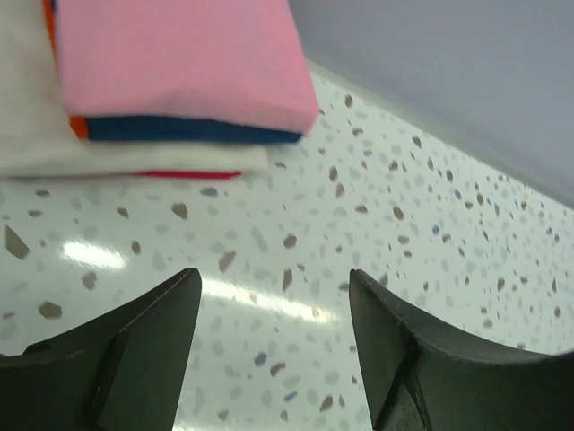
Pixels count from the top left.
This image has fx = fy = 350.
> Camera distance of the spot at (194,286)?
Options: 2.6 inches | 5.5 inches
5.5 inches
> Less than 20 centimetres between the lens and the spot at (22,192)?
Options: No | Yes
No
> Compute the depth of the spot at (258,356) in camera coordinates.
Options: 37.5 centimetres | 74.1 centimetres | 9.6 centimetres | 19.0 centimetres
37.5 centimetres
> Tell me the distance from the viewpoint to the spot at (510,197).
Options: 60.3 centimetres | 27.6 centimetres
60.3 centimetres
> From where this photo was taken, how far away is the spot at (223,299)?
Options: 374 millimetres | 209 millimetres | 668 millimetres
374 millimetres
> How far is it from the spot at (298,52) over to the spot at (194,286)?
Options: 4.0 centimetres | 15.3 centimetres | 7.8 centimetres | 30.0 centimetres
30.0 centimetres
